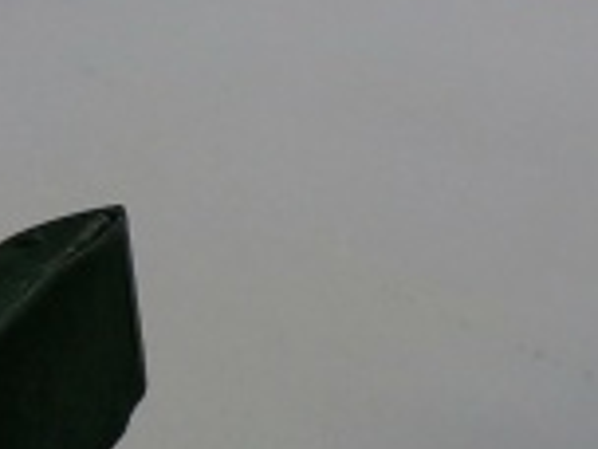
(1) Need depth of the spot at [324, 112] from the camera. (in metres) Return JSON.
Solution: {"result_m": 0.336}
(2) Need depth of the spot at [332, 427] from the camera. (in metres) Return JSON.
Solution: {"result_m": 0.218}
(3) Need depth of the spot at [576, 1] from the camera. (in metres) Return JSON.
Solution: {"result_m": 0.378}
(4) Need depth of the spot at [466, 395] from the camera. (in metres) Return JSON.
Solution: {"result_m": 0.217}
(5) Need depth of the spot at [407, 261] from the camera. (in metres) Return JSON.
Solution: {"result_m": 0.260}
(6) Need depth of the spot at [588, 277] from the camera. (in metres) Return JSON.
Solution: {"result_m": 0.241}
